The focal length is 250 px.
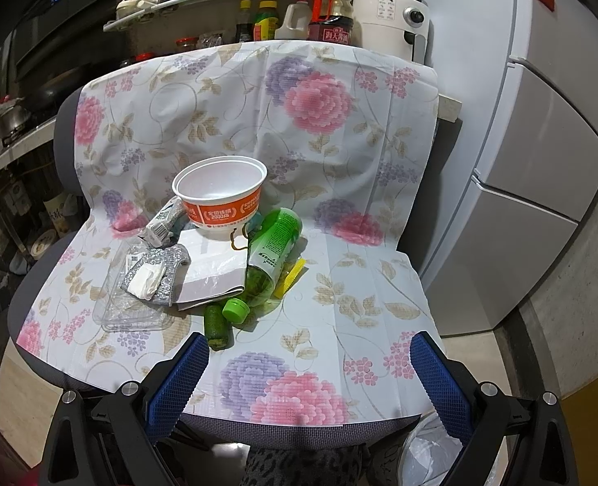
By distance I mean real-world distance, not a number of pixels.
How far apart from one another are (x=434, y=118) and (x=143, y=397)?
48.8 centimetres

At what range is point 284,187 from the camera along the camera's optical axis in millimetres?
457

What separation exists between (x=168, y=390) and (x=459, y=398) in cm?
9.8

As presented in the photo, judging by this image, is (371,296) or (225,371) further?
(371,296)

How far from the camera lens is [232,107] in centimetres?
37.0

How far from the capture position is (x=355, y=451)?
241 millimetres

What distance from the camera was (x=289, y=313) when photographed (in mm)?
337

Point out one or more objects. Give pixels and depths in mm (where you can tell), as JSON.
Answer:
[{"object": "green bottle", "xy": [271, 252], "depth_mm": 352}, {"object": "orange-and-white paper bowl", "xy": [221, 193]}, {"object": "white fridge", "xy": [552, 158]}, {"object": "white bag", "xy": [441, 457]}, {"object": "white envelope", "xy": [212, 269], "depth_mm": 316}]

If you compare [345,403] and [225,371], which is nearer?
[345,403]

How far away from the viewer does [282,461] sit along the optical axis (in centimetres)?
22.1

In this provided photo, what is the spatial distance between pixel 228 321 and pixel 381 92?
423 millimetres

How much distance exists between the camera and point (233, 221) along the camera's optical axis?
0.353m

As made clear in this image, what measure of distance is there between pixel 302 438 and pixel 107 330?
304 millimetres

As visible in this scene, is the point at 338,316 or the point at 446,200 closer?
the point at 338,316

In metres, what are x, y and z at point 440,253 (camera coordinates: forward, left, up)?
(0.540, -0.340, -0.018)

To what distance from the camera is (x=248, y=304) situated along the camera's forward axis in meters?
0.315

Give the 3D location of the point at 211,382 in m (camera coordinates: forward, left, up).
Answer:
(0.249, 0.104, -0.160)

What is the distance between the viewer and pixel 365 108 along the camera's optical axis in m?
0.370
